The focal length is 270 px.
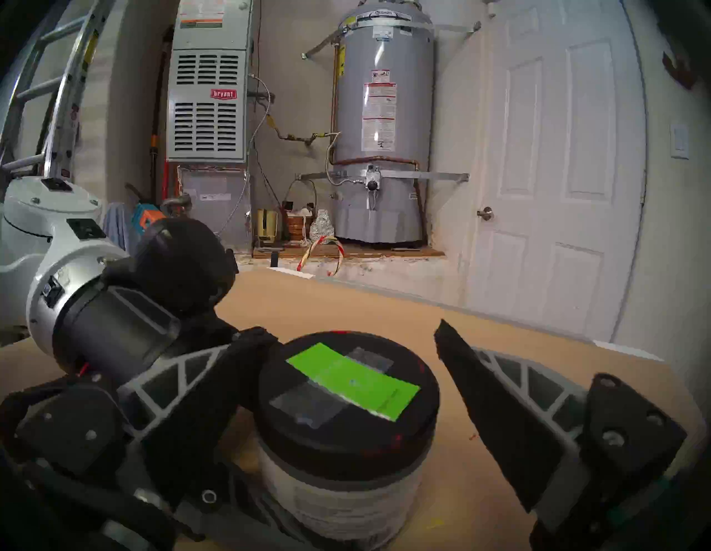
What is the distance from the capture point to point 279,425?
0.264 feet

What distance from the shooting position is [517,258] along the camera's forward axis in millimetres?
1207

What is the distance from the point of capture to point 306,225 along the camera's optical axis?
1658mm

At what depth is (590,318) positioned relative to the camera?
34.02 inches

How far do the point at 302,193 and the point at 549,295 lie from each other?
152.8cm

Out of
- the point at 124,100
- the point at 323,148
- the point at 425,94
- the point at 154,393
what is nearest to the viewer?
the point at 154,393

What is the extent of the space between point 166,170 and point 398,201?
4.461ft

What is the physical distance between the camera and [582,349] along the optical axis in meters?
0.271

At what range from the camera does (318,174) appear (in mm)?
1796

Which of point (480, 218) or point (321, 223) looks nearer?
point (480, 218)

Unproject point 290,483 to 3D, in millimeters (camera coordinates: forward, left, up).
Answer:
(82, 20, -72)

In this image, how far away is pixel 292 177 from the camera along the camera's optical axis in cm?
190.1

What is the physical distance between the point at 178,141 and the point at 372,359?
1.410 m

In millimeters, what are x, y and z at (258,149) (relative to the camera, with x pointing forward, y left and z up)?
(1794, 645, 831)

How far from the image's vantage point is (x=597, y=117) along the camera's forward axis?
771 millimetres

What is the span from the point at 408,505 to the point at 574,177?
124.8 centimetres

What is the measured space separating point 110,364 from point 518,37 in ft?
5.725

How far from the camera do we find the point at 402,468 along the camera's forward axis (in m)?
0.081

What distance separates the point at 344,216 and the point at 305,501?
1629 millimetres

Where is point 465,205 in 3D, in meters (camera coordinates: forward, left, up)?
(1.509, -0.656, 0.374)

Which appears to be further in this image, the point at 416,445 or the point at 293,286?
the point at 293,286

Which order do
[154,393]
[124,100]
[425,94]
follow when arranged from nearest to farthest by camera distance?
1. [154,393]
2. [124,100]
3. [425,94]

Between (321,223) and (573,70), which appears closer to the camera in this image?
(573,70)
